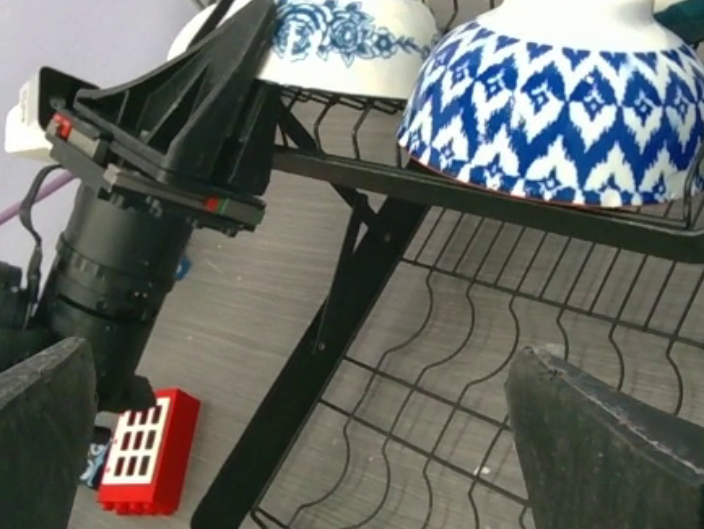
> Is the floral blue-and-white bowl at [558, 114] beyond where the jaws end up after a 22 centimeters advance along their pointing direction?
no
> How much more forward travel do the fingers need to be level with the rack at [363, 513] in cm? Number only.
10.1
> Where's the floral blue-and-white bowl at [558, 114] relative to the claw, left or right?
right
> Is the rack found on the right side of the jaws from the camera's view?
yes
